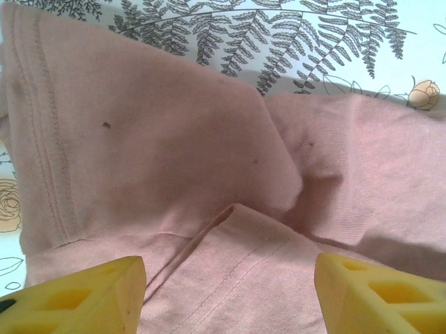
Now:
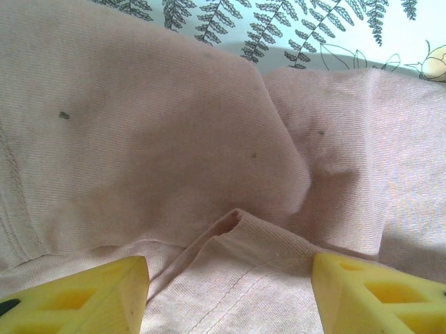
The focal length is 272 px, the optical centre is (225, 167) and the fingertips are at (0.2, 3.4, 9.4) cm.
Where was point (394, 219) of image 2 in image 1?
[375, 220]
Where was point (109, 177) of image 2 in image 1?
[137, 176]
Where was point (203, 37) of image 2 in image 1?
[228, 66]
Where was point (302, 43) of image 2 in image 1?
[308, 73]
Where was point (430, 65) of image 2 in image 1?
[415, 95]
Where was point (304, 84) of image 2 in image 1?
[297, 105]
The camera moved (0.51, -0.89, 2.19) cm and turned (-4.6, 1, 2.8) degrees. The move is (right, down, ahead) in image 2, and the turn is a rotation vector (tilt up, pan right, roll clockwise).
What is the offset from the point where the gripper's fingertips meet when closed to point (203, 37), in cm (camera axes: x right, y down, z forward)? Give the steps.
Match in image 1: (228, 66)
Lens distortion: small
Corrected for the turn = (228, 66) rotated by (4.6, -1, -2.8) degrees = (218, 40)
Parallax in x = 218 - 203 = 15 px
Pixels from centre = 218 - 225 = -7 px
Depth = (focal length * move right - pixels from centre * move ahead) / parallax = (272 * 0.51 - (-7) * 2.19) / 15 = (138.72 - (-15.33)) / 15 = 154.05 / 15 = 10.3 cm
Right of the camera = (x - centre x) * depth / focal length = (203 - 225) * 10.3 / 272 = -0.8 cm
Down from the camera = (y - centre y) * depth / focal length = (37 - 167) * 10.3 / 272 = -4.9 cm
Offset = (right, down, depth) - fingertips = (-0.8, -4.9, 10.3) - (0.2, 3.4, 9.4) = (-1.0, -8.3, 0.9) cm
Would the fingertips close on that exact spot? no
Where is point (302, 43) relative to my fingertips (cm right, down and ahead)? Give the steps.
Match in image 1: (308, 73)
Lens distortion: small
Corrected for the turn = (308, 73) rotated by (4.6, -1, -2.8) degrees = (300, 44)
Parallax in x = 300 - 302 = -2 px, too small to triangulate
Depth by eye: about 11.7 cm
Right of the camera = (x - centre x) * depth / focal length = (302 - 225) * 11.7 / 272 = 3.3 cm
Down from the camera = (y - centre y) * depth / focal length = (43 - 167) * 11.7 / 272 = -5.3 cm
Offset = (right, down, depth) - fingertips = (3.3, -5.3, 11.7) - (0.2, 3.4, 9.4) = (3.1, -8.7, 2.3) cm
Would the fingertips close on that exact spot? no
